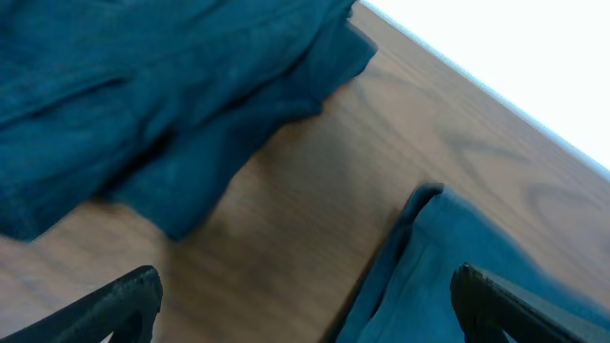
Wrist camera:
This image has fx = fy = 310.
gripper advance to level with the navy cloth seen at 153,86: 5.3cm.
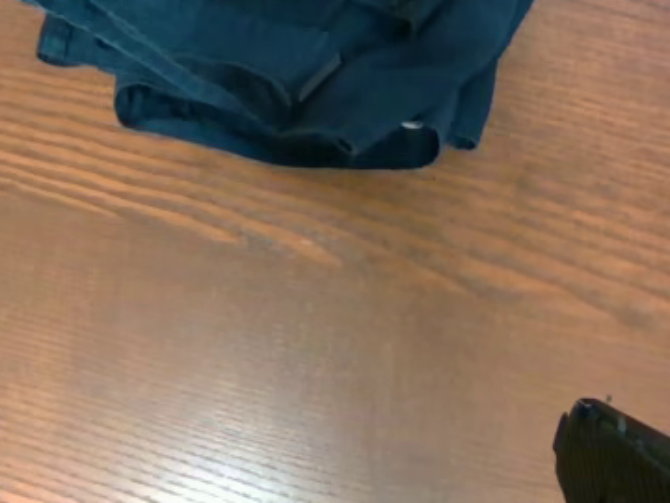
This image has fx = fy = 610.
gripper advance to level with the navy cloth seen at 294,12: 26.3cm.
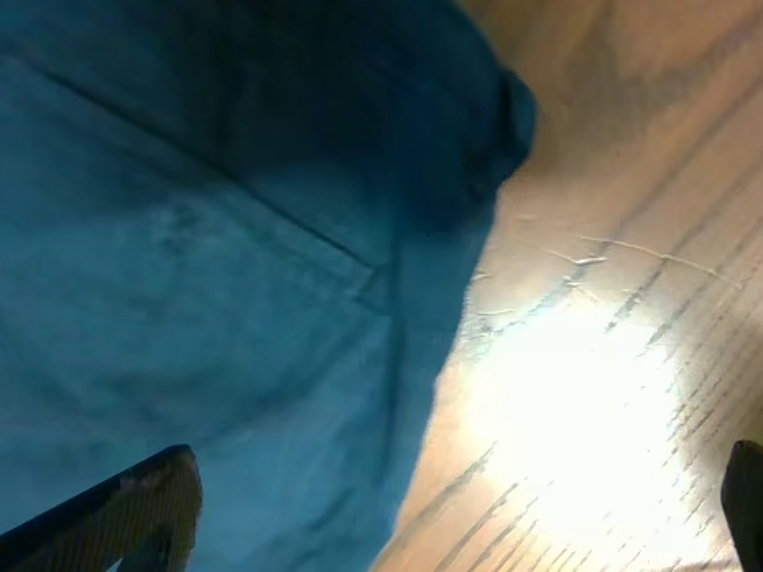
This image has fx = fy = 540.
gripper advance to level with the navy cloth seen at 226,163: 11.6cm.
